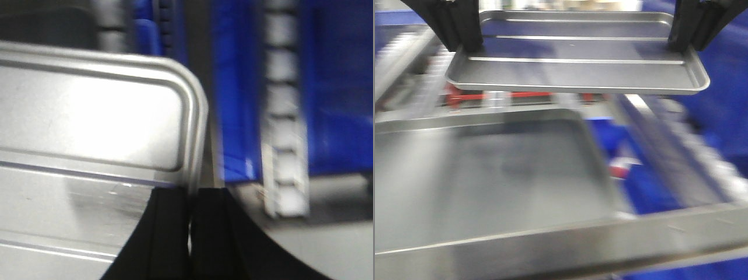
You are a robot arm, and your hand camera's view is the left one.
[request] How far are the point at (126, 27) and the tray @ (88, 134) from each other?
[reply] The distance of the point at (126, 27) from the tray @ (88, 134) is about 172 millimeters.
[request] camera to the point at (80, 184) distance pls
[reply] The point at (80, 184) has a depth from the camera of 122 millimeters.
[request] what depth is the tray @ (88, 134) at
[reply] From the lens, the tray @ (88, 134) is about 121 millimeters away.
[request] need distance the point at (145, 250) to the point at (67, 61)
[reply] The real-world distance between the point at (145, 250) and the point at (67, 61) is approximately 83 millimeters.
[request] Does the point at (67, 61) or the point at (125, 248) sit farther from the camera?
[reply] Between the point at (67, 61) and the point at (125, 248), the more distant from the lens is the point at (67, 61).
[request] Depth estimate for the point at (302, 190), please.
[reply] In camera coordinates, the point at (302, 190) has a depth of 286 millimeters.
